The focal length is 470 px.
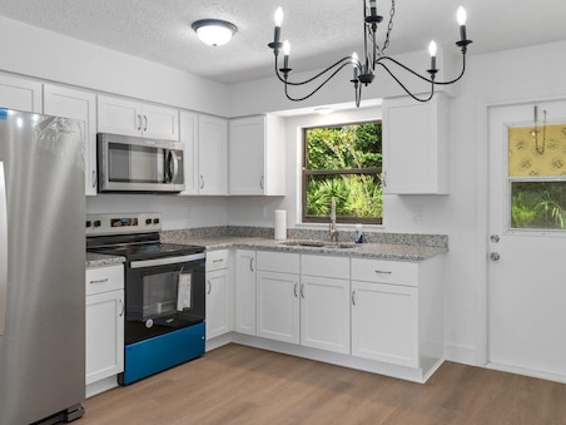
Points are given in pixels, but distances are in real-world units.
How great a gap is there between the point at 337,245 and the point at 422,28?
6.15ft

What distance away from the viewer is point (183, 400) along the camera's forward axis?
308 cm

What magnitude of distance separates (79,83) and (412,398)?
3.14m

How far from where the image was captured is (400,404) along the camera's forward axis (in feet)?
9.61

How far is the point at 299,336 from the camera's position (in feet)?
12.6

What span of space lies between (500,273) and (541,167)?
85 centimetres

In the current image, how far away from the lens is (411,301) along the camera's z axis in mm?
3258

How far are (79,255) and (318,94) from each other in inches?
90.7

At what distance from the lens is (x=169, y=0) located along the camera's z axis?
2735 mm

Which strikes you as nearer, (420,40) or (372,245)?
(420,40)

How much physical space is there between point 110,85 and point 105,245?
1.24 meters

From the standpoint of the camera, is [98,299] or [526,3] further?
[98,299]

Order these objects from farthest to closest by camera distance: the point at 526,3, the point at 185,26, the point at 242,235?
the point at 242,235, the point at 185,26, the point at 526,3

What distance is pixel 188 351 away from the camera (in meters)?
3.75

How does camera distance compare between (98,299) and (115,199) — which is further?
(115,199)

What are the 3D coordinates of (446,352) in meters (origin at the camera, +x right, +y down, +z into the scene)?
(1.31, 1.12, 3.71)

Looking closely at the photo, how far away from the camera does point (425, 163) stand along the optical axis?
3503 mm

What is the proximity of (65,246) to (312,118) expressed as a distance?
8.44 ft

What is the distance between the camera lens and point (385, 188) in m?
3.71

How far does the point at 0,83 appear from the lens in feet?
9.97

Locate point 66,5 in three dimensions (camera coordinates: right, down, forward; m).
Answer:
(-1.26, -1.21, 2.84)

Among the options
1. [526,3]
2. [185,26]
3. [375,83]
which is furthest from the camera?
[375,83]

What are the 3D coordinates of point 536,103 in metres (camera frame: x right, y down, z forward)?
(1.86, -0.80, 3.34)
